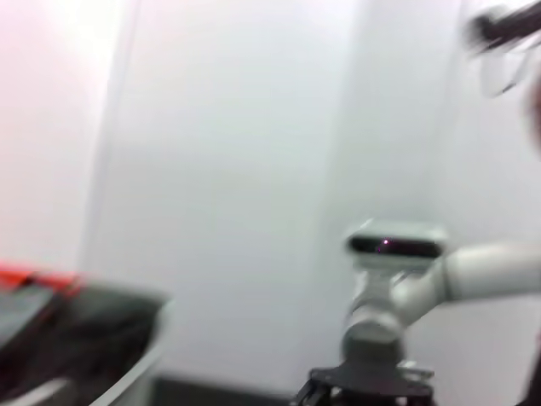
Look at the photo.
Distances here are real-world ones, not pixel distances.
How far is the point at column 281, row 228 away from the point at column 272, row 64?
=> Roughly 25.9 centimeters in a straight line.
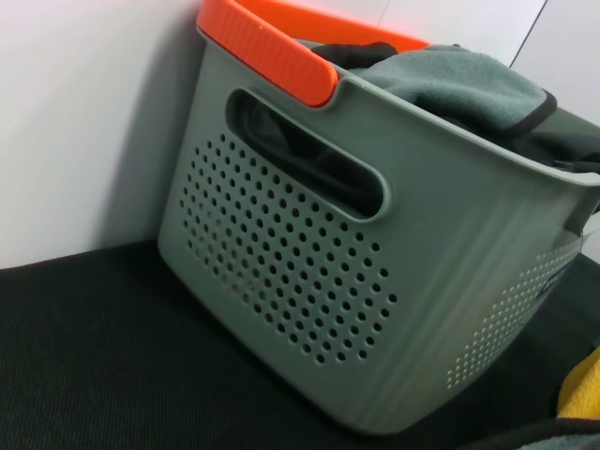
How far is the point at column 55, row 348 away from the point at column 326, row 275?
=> Roughly 15.8 centimeters in a straight line.
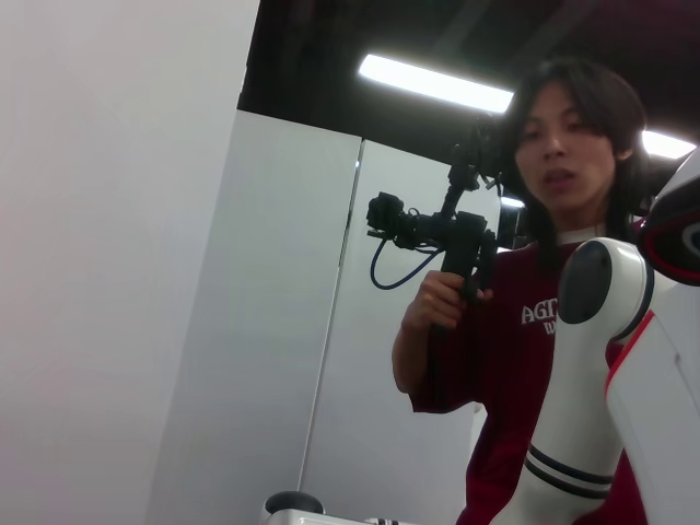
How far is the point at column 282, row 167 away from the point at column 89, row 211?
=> Roughly 75.7 centimeters in a straight line.
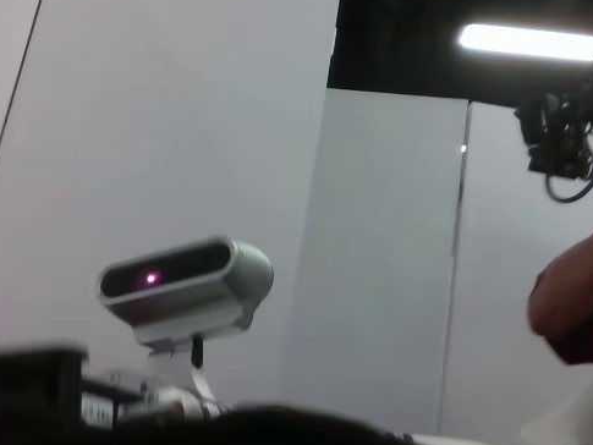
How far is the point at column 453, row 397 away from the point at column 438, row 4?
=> Roughly 255.8 centimeters in a straight line.
